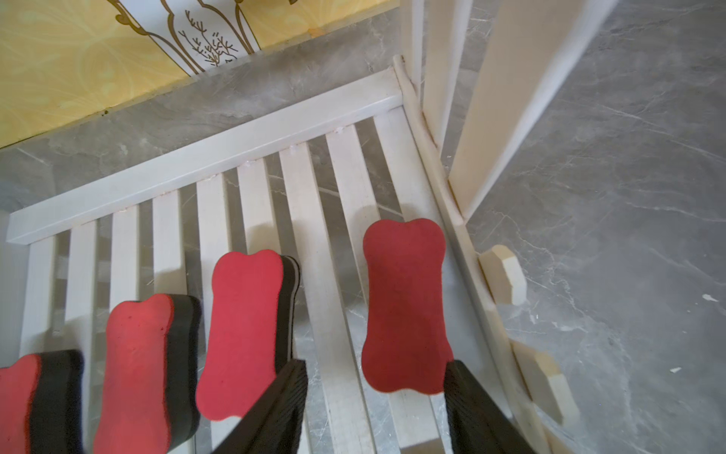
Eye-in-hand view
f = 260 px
The red eraser near [407, 349] sits 2 cm from the gripper's fingertips.
